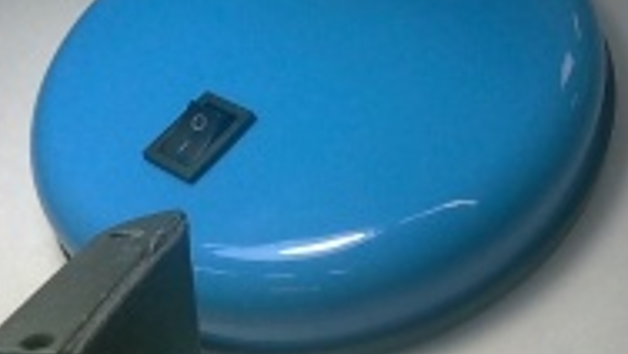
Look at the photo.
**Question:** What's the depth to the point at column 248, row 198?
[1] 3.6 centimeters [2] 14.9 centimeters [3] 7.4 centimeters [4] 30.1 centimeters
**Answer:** 2

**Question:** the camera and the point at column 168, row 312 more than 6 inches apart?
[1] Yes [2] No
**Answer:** 2

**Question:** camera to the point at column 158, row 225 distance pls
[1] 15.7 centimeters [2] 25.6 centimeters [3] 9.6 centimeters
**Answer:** 3

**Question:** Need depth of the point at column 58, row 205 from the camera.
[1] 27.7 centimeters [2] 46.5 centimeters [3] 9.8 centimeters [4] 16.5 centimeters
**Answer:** 4

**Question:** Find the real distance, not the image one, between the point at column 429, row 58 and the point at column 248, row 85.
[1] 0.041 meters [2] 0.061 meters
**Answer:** 1

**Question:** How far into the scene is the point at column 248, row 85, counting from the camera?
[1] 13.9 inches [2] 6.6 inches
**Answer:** 2

